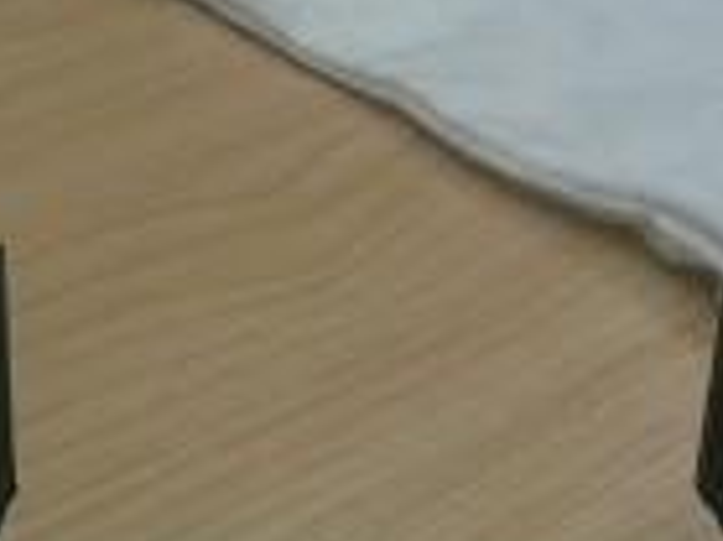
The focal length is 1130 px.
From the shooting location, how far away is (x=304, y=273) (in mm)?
201

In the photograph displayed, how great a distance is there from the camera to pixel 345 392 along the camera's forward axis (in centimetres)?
17.7

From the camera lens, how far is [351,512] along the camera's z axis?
0.525 feet

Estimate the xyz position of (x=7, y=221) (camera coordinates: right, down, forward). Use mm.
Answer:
(-73, -10, 226)

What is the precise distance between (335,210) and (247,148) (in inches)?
1.24

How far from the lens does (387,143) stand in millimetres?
228

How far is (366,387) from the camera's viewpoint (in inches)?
6.99

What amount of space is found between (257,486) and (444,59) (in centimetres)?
11.4

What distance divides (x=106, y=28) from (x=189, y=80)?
0.04m

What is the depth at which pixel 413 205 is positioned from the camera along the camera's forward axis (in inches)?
8.30

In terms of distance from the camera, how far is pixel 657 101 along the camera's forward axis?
0.22 meters

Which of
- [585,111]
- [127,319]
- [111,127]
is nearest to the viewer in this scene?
[127,319]

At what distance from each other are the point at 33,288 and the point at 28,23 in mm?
115

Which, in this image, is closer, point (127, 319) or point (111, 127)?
point (127, 319)

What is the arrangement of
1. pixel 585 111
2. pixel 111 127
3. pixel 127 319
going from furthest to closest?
pixel 111 127 > pixel 585 111 > pixel 127 319

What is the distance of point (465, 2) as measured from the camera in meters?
0.26

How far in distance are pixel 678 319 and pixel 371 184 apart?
6.5 centimetres

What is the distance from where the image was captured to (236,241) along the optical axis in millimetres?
210

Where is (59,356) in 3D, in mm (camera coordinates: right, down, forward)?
(-53, 15, 193)

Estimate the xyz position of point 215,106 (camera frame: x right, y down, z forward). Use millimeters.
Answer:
(-33, -36, 248)

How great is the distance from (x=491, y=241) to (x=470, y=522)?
59mm

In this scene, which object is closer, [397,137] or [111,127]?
[397,137]
